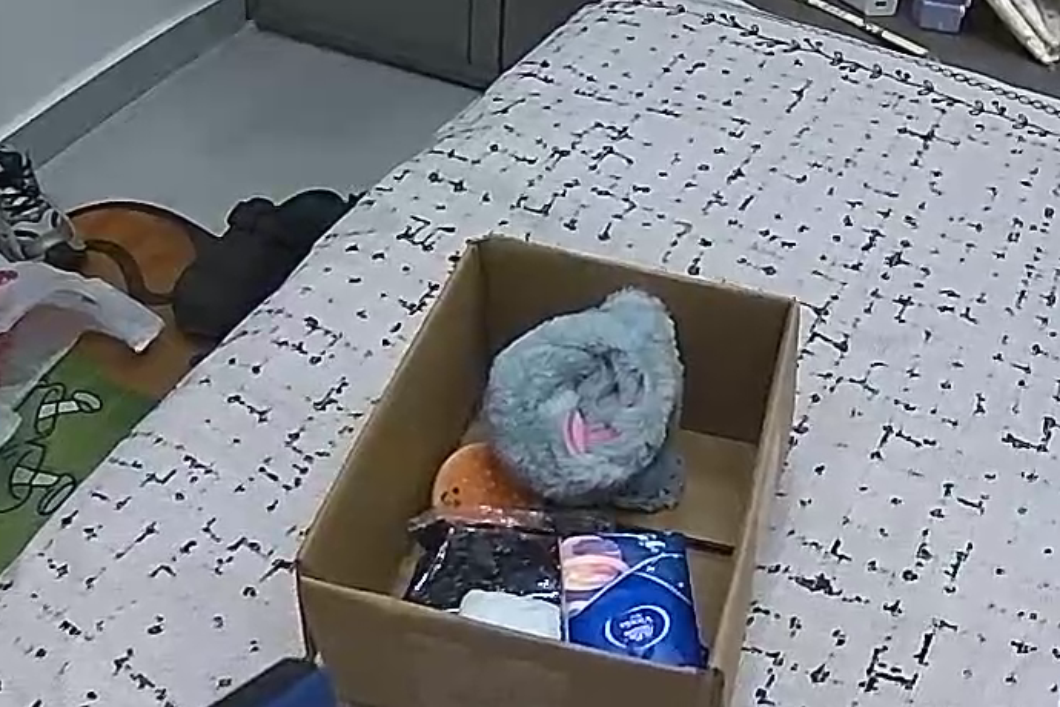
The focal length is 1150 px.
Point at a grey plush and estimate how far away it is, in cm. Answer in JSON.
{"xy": [586, 397], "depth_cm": 45.5}
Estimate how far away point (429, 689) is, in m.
0.391
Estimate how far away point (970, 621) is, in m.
0.476
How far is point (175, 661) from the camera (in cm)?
41.8
